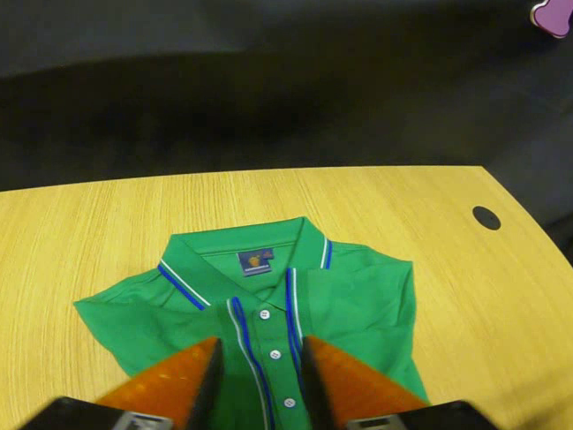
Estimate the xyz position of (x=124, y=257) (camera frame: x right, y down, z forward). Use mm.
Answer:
(-157, 47, 240)

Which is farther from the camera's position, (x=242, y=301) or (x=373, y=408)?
(x=242, y=301)

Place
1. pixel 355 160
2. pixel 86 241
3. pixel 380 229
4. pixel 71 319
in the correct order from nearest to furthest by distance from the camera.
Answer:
1. pixel 71 319
2. pixel 86 241
3. pixel 380 229
4. pixel 355 160

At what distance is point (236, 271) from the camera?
0.25m

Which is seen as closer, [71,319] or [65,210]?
[71,319]

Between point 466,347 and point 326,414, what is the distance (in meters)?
0.20

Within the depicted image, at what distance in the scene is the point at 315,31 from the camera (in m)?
0.26

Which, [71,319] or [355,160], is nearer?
[71,319]

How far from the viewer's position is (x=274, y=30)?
24.8 centimetres

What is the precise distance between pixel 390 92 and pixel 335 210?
0.21m

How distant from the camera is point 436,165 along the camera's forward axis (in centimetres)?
48.1

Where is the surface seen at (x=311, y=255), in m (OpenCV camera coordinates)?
(0.024, 0.043, 0.265)

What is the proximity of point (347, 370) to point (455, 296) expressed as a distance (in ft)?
0.66

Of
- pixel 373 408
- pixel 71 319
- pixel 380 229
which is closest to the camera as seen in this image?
pixel 373 408

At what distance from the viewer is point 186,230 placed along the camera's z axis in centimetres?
28.2

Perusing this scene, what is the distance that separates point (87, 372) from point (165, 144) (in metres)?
0.30

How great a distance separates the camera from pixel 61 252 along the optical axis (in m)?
0.22

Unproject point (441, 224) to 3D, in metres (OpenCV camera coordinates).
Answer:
(0.206, 0.012, 0.336)

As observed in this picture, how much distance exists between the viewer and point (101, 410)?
56 millimetres

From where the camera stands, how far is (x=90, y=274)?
21.6 cm

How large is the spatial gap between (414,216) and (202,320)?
0.29 metres

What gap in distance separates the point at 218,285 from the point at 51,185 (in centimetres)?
29.6

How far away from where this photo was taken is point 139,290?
21.5cm
